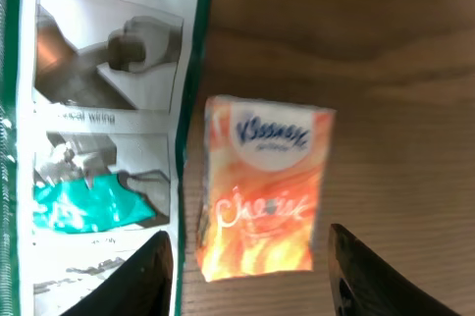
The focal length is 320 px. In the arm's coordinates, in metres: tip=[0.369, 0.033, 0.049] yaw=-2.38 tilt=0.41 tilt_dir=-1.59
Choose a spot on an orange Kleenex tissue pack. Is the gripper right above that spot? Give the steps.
Orange Kleenex tissue pack: pixel (268, 136)
Where the gripper would land: (219, 219)
Error right in the image ~ 0.020 m
Error up in the image ~ 0.031 m
Image right, in the arm's axes = (cos(yaw), sin(yaw)) = (cos(-2.38), sin(-2.38)) = (-0.724, -0.690)
Image up, in the arm's axes = (-sin(yaw), cos(yaw)) = (0.690, -0.724)
Move = error right * image right + error up * image up = 0.020 * (-0.724, -0.690) + 0.031 * (0.690, -0.724) = (0.007, -0.036) m
Goal = tip + move = (0.369, 0.033) + (0.007, -0.036) = (0.376, -0.003) m
Distance to move = sqrt(0.007**2 + (-0.036)**2) = 0.037 m
Lined up (within 0.02 m)? 0.037 >= 0.02, so no
